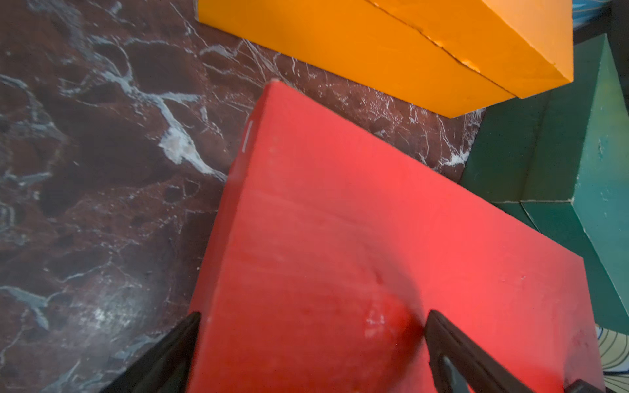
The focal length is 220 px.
Operator: Estimate the distance between the fingertips and the green shoebox located at column 547, row 165.
Robot: 30.9 cm.
Operator: How far to the side of the end effector does the red shoebox located at column 350, row 242 lie?
Robot: 1.5 cm right.
Operator: Should the jaws be shifted right to match up with the orange shoebox located at column 453, row 56?
Robot: Yes.
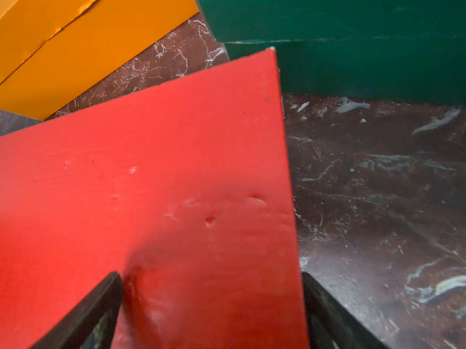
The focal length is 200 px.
Operator: Estimate the distance between the fingertips and the orange box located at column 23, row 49.
Robot: 30.6 cm.
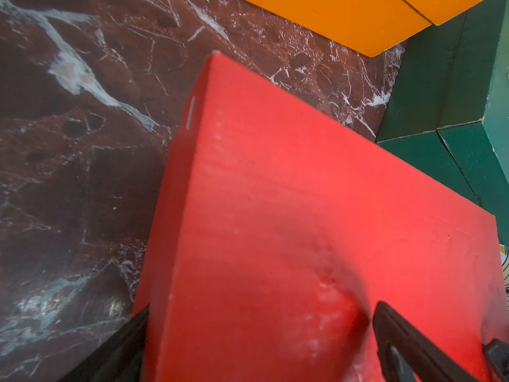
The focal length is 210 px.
Operator: Estimate the distance between the fingertips and the green shoebox located at column 465, row 121.
Robot: 27.7 cm.
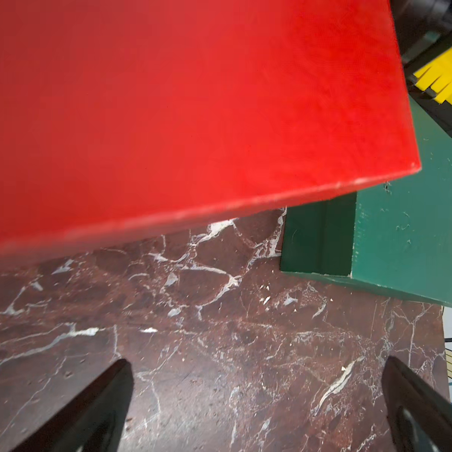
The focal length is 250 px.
Operator: Estimate the distance between the fingertips and the green shoebox.
Robot: 25.0 cm.
